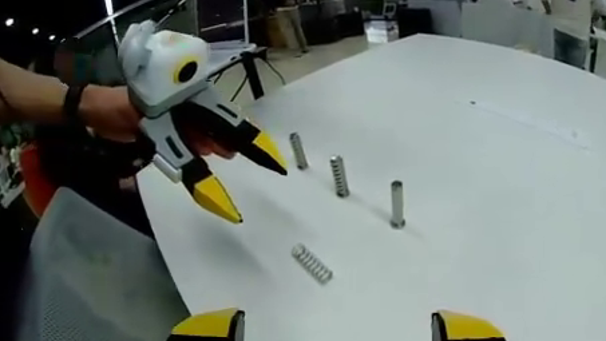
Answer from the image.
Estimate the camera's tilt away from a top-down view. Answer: approx. 56°
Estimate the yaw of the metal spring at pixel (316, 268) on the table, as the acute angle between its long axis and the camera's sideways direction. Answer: approx. 54°
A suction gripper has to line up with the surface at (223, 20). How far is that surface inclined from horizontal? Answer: approx. 77°
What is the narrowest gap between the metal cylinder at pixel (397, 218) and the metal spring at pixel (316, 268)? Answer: approx. 8.5cm
